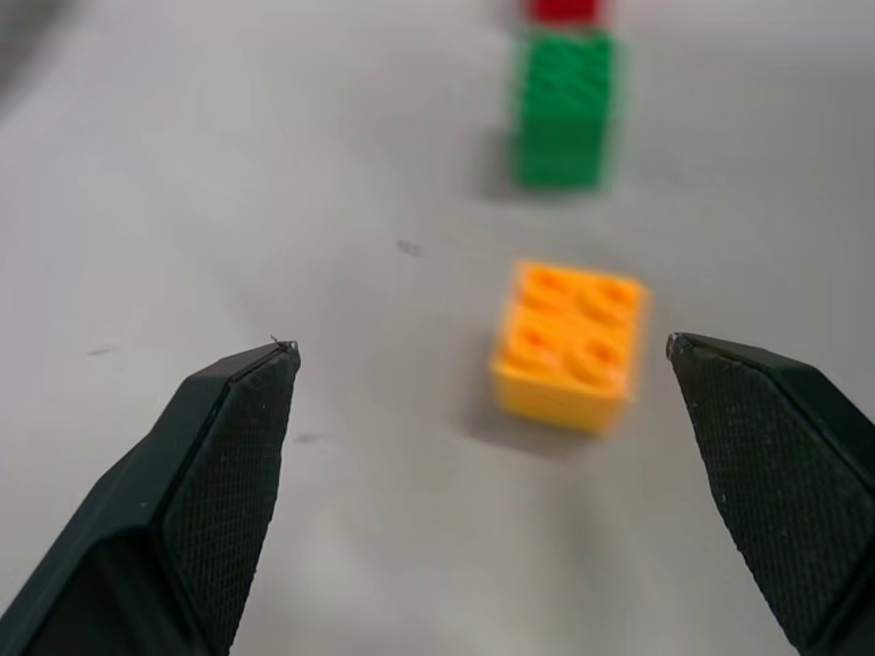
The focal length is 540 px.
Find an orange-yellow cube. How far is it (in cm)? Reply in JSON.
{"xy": [566, 351], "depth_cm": 13.2}
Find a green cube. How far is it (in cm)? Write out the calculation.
Position in the image: (566, 103)
Opposite edges: (557, 185), (573, 34)
Apparent size = √((573 − 557)² + (185 − 34)²) = 152 px
Actual size ≈ 4.7 cm
Depth = focal length × actual size / apparent size = 540 × 4.7 / 152 = 16.7 cm
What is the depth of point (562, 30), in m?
0.21
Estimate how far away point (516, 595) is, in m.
0.13
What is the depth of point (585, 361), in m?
0.13
